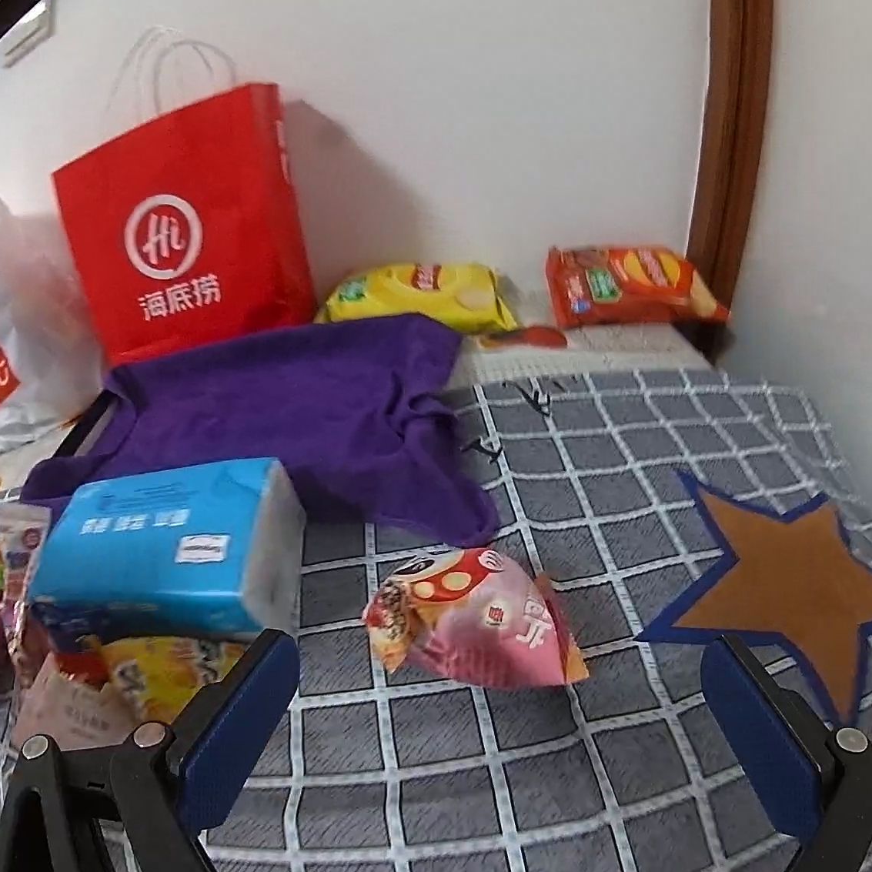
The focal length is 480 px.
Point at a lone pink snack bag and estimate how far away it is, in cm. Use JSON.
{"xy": [483, 622], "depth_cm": 16.9}
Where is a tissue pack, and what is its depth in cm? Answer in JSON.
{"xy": [168, 546], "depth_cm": 17.8}
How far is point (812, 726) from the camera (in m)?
0.064
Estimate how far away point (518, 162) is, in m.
0.414
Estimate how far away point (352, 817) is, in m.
0.150
